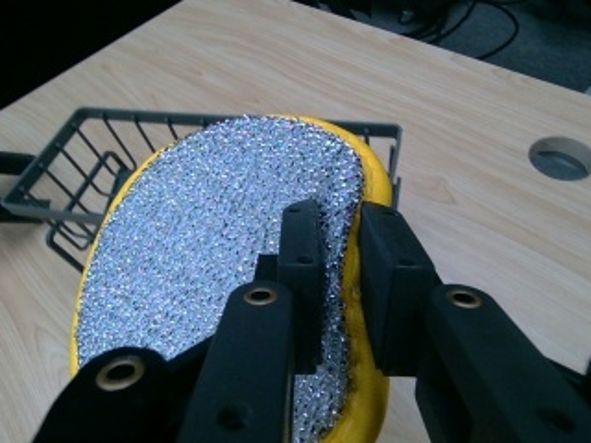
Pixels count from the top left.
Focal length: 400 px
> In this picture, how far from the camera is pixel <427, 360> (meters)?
I'd estimate 0.074 m.
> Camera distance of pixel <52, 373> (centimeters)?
Estimated at 28.9 cm.
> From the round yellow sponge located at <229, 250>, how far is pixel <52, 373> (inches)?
About 9.8 in apart.
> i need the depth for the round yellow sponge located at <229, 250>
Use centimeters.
It's roughly 12.1 cm from the lens.
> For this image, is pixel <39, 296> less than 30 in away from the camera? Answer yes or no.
yes
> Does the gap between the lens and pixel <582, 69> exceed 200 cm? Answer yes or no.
no
